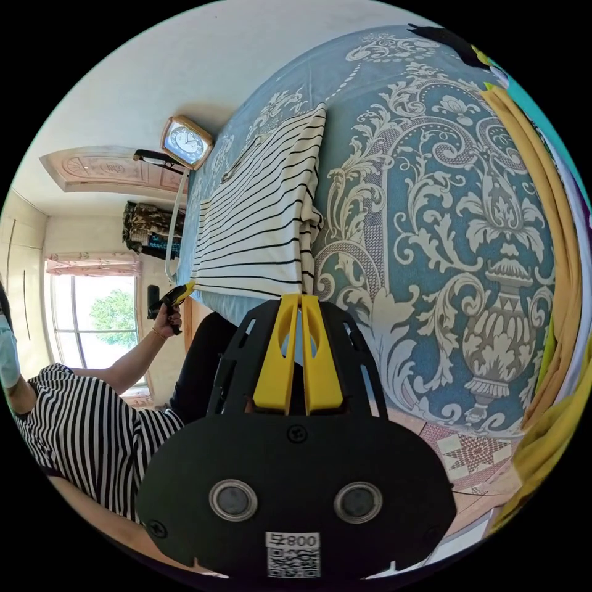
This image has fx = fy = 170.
| depth reading for the spot at x=153, y=378 | 289cm |
| depth reading for the spot at x=204, y=224 | 64cm |
| depth reading for the spot at x=187, y=340 | 339cm |
